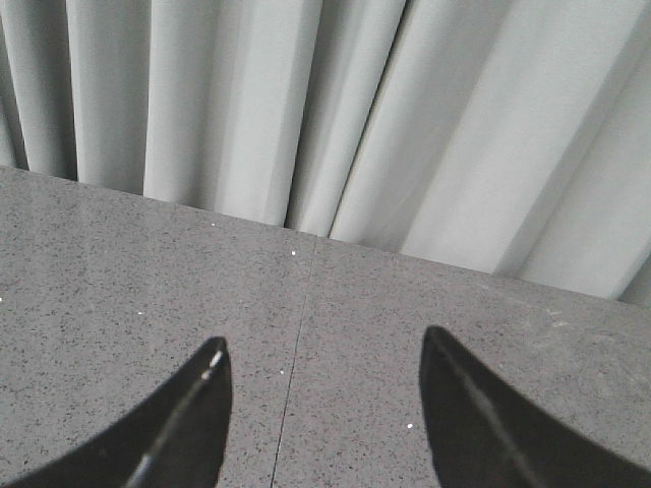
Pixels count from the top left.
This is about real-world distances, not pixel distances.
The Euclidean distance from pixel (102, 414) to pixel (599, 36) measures 57.7cm.
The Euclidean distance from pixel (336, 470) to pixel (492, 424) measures 36.0cm.
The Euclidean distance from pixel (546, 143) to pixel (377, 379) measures 33.0cm.
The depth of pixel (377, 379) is 48.2cm.
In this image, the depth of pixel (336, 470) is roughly 39.7cm.
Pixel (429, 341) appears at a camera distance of 10.6cm.
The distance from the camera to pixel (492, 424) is 7.4cm.
